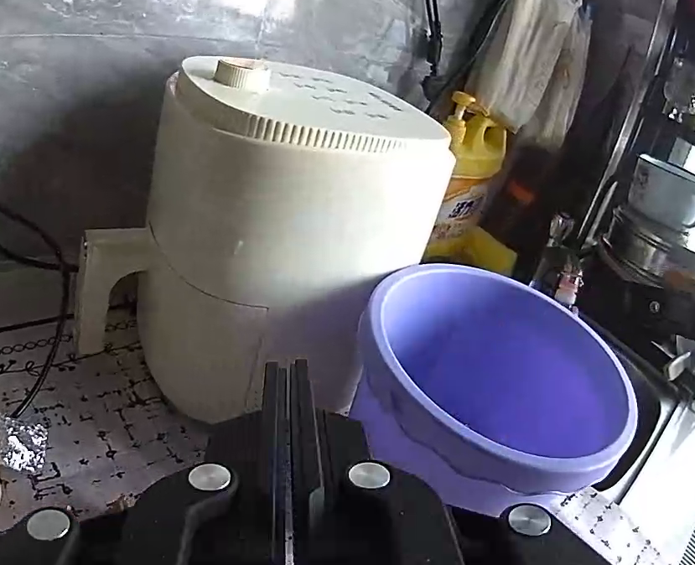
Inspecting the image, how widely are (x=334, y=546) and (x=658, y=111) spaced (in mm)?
818

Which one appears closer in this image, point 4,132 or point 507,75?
point 4,132

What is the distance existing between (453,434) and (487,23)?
0.60 m

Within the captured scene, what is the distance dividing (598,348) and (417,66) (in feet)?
1.40

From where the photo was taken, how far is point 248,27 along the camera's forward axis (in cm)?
44.0

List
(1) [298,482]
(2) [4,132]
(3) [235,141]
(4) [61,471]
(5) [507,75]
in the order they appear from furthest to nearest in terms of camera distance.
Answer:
(5) [507,75]
(2) [4,132]
(4) [61,471]
(3) [235,141]
(1) [298,482]

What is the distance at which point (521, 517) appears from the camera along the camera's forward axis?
73mm

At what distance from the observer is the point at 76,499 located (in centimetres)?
30.5

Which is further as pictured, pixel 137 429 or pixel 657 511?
pixel 657 511

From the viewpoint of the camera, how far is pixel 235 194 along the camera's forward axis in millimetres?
290

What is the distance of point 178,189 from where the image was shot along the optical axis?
31.8 cm

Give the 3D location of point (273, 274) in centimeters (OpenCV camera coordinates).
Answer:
(-4.6, -0.5, 32.1)

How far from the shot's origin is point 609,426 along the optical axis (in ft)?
1.00

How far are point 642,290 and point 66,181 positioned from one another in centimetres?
44.5

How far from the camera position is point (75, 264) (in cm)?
44.9

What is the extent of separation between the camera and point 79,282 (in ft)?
1.18

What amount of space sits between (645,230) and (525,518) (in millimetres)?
769

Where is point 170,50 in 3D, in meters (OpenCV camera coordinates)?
(-0.153, -0.205, 0.404)

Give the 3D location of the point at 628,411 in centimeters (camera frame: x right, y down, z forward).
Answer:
(18.3, 8.4, 29.2)

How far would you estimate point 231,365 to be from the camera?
0.36m

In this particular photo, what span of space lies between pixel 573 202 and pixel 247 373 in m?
0.66

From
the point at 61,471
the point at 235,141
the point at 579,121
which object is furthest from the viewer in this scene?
the point at 579,121
